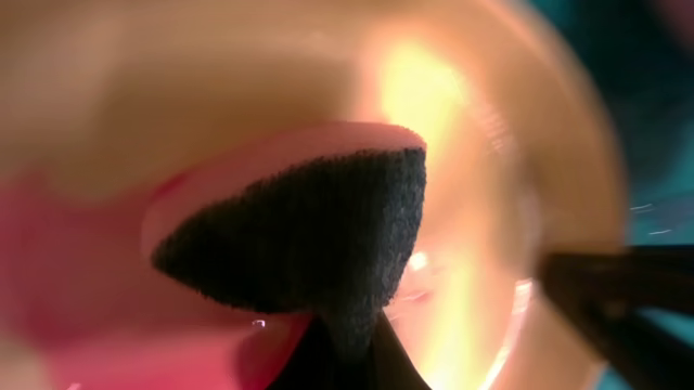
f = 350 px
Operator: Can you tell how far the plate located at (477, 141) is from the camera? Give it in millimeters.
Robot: 98 millimeters
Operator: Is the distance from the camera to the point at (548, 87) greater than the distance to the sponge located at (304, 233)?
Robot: yep
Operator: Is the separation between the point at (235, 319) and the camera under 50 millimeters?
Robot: nope
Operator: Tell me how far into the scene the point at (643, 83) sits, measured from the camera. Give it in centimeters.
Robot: 10.4 centimeters
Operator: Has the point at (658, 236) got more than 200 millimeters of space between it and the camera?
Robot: nope
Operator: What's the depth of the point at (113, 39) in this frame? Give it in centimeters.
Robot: 6.8 centimeters
